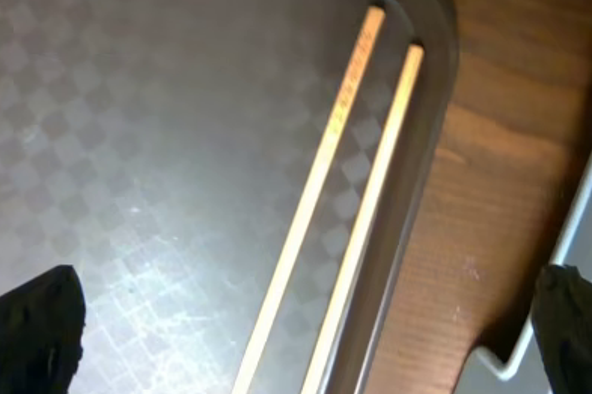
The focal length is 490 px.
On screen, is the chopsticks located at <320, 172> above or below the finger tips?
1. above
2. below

1.

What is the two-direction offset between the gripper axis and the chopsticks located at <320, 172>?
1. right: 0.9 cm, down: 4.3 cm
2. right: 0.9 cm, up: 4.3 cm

1.

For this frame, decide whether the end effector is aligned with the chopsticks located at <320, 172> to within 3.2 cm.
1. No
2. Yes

1.

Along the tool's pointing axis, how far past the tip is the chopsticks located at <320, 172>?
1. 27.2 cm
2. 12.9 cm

2.

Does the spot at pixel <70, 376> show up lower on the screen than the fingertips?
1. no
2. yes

2.

